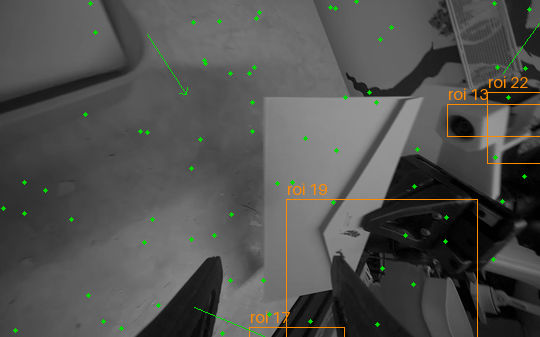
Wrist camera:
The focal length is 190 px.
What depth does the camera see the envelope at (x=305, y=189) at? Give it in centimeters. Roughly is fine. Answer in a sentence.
Judging by eye, the envelope at (x=305, y=189) is 14cm from the camera.
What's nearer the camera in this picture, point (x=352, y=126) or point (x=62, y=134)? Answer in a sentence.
Measured from the camera, the closer of point (x=352, y=126) and point (x=62, y=134) is point (x=352, y=126).
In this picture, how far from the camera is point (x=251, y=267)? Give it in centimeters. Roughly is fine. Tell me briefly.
The camera is separated from point (x=251, y=267) by 26cm.
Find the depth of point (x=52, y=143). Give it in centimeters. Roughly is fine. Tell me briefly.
The camera is separated from point (x=52, y=143) by 17cm.
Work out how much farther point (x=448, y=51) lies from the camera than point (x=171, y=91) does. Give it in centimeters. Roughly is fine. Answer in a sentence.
Behind point (x=171, y=91), at a greater camera distance, sits point (x=448, y=51), by 24cm.
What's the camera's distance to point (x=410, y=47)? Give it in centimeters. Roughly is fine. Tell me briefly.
The z-distance from the camera to point (x=410, y=47) is 54cm.
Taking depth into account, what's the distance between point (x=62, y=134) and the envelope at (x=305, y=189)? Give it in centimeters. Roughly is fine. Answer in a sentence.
The Euclidean distance from point (x=62, y=134) to the envelope at (x=305, y=189) measures 22cm.
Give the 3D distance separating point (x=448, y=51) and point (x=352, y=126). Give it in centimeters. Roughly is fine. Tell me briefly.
The 3D distance between point (x=448, y=51) and point (x=352, y=126) comes to 60cm.
